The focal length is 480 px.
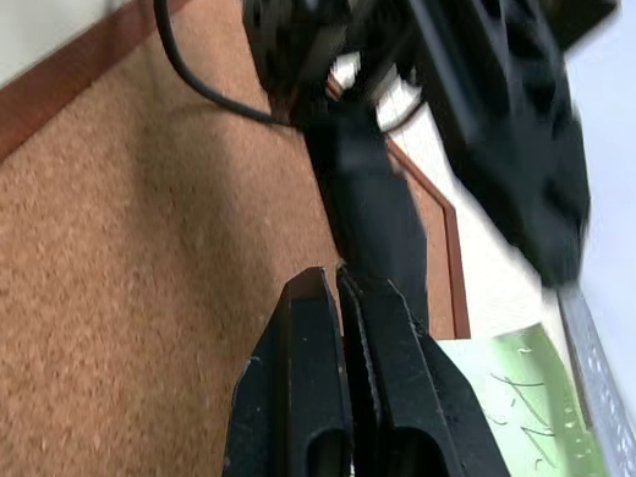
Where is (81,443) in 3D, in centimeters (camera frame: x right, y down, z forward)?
(-6.1, 5.3, 11.9)

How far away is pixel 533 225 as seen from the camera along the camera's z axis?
0.297ft

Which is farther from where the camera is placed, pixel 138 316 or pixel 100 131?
pixel 100 131

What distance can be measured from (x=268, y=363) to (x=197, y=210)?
0.134 meters

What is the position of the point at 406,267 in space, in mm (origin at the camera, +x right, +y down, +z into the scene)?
(23, 7, 126)

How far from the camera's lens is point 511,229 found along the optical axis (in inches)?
3.65

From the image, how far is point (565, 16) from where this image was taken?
0.142 metres

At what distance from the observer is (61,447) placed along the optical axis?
115mm

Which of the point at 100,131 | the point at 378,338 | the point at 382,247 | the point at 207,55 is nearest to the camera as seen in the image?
the point at 378,338

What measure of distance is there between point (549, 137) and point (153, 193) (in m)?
0.137

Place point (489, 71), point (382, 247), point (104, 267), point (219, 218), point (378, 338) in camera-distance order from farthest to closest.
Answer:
point (219, 218), point (104, 267), point (382, 247), point (489, 71), point (378, 338)

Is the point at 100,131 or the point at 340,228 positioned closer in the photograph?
the point at 340,228

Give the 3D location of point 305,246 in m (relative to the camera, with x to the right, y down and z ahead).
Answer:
(-0.007, 0.004, 0.240)

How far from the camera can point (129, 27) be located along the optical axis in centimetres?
21.7

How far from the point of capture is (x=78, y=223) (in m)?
0.148

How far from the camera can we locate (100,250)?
0.150 m

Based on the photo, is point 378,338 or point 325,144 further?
point 325,144

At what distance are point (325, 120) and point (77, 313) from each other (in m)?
0.092

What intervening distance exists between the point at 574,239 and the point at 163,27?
0.211 m

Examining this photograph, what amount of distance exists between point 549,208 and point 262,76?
0.085m

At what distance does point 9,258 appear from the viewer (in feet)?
0.414

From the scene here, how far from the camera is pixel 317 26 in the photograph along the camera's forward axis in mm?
111

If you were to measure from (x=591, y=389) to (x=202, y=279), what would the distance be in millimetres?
443
